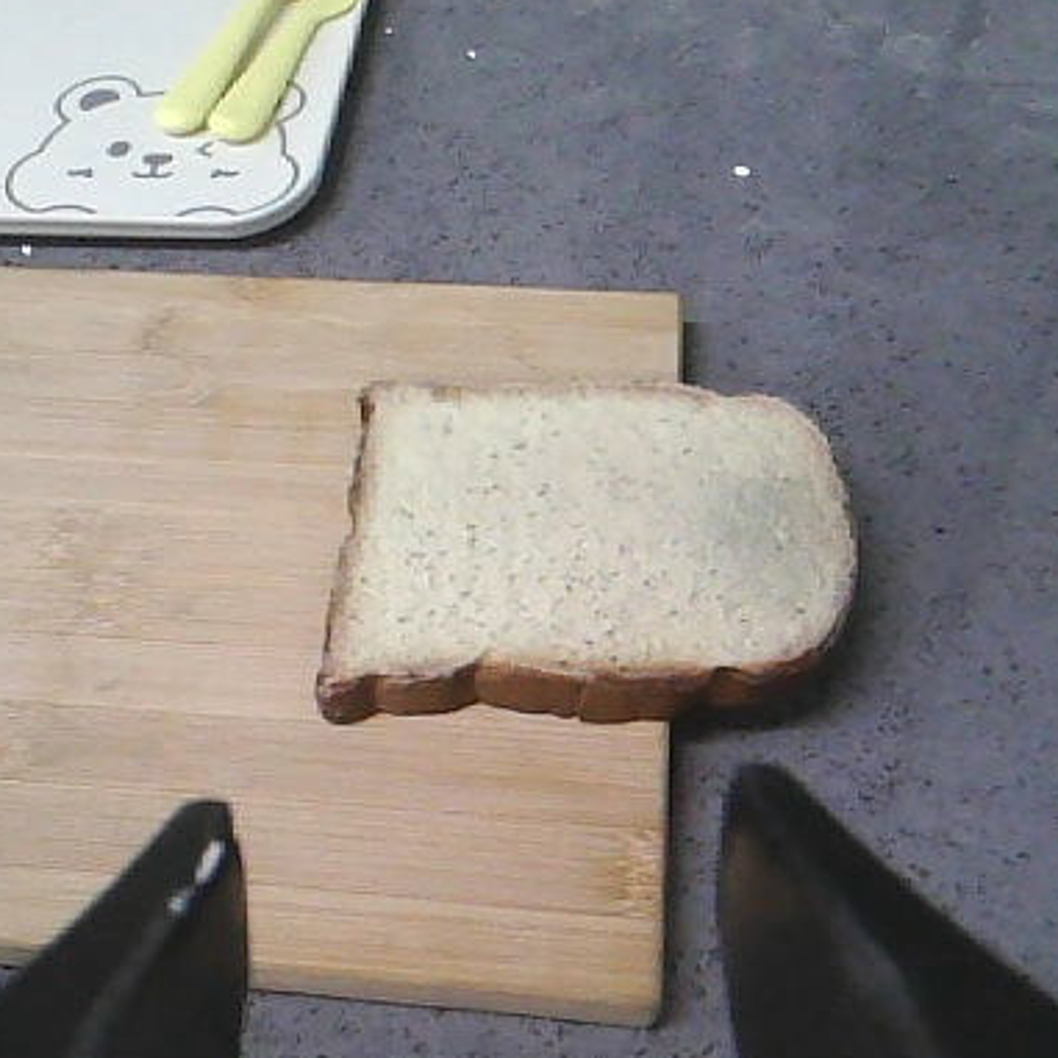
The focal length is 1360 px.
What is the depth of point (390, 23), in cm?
60.9
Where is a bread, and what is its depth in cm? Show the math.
Location: (626, 551)
Opposite edges: (342, 552), (853, 552)
Apparent span = 853 - 342 = 511 px
Real span ≈ 13.7 cm
Depth = focal length × real span / apparent span = 1360 × 13.7 / 511 = 36.5 cm
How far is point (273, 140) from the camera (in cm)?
55.0
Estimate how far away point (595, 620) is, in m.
0.354
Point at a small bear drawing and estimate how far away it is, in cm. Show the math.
Location: (106, 162)
Opposite edges: (42, 142), (288, 154)
Apparent span = √((288 - 42)² + (154 - 142)²) = 246 px
Real span ≈ 10.2 cm
Depth = focal length × real span / apparent span = 1360 × 10.2 / 246 = 56.4 cm
